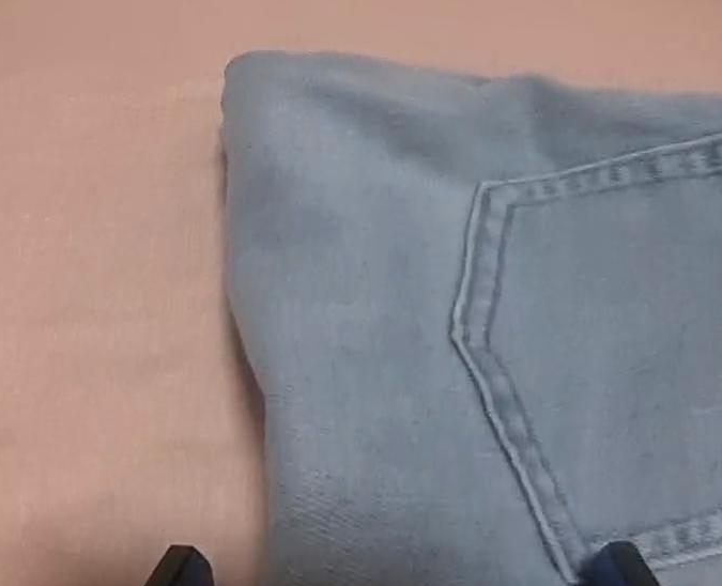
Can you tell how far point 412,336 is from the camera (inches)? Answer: 4.8 in
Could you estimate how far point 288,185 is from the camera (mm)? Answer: 138 mm
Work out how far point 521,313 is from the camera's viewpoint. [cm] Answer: 13.0 cm
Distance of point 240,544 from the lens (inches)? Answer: 4.5 in
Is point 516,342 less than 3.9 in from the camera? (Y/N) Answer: N
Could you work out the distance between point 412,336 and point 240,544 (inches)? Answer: 2.0 in
